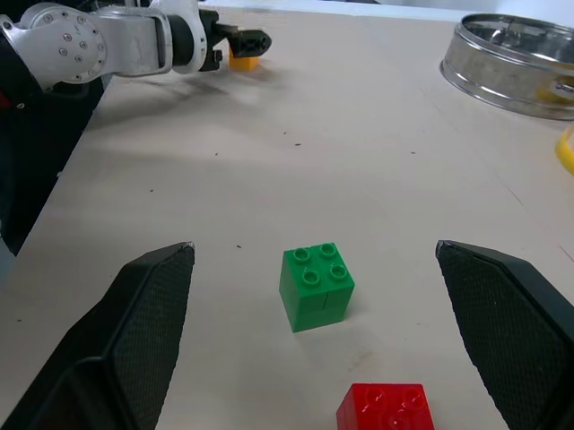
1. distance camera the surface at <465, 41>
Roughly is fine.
45 centimeters
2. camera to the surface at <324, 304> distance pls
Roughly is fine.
18 centimeters
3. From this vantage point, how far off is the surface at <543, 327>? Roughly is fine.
6 centimeters
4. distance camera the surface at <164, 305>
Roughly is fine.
8 centimeters
